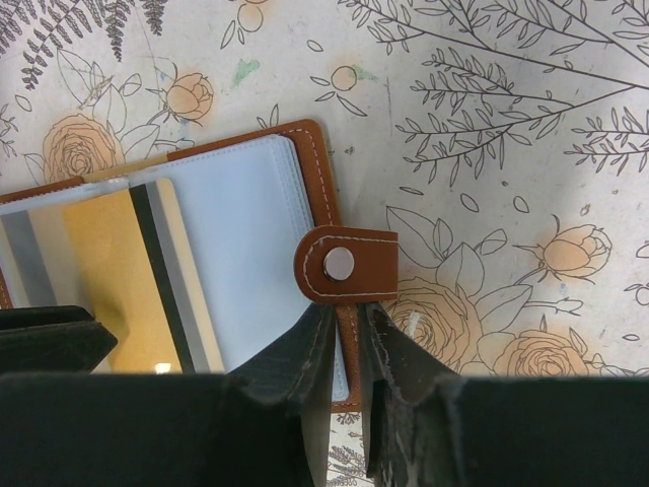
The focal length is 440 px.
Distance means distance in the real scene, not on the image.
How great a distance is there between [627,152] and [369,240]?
79mm

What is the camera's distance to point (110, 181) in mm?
168

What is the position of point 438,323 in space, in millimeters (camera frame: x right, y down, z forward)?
(39, 27, 146)

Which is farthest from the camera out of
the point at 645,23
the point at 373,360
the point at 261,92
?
the point at 261,92

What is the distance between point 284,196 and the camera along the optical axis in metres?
0.143

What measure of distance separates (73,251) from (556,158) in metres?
0.176

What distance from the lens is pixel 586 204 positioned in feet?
0.416

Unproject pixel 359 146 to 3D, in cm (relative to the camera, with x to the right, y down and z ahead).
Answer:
(1.2, -3.2, 14.5)

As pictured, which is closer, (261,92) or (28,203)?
(261,92)

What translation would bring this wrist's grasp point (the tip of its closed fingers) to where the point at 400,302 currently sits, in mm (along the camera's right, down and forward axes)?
(18, 0, 0)

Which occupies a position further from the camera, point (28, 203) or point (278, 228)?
point (28, 203)

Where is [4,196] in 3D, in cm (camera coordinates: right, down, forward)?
(-13.4, -2.0, 19.0)

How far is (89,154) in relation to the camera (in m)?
0.178

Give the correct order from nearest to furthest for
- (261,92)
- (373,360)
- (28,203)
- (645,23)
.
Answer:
1. (373,360)
2. (645,23)
3. (261,92)
4. (28,203)

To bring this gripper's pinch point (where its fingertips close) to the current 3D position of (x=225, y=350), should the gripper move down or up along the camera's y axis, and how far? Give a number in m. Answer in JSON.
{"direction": "down", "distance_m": 0.019}

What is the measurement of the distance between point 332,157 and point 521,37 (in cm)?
6.8

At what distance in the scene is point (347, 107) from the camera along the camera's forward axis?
0.473 feet

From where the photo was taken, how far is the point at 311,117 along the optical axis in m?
0.148

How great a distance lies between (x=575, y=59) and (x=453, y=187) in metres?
0.049

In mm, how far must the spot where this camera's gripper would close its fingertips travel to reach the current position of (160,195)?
76

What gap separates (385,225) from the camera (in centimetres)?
14.7

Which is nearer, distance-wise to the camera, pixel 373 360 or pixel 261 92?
pixel 373 360

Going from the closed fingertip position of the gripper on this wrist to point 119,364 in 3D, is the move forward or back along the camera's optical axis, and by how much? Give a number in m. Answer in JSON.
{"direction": "forward", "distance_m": 0.029}

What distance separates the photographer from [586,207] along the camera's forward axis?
0.417ft

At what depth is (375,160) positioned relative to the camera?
0.144 m

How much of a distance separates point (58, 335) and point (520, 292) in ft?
0.501

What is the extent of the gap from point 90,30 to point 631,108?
186 mm
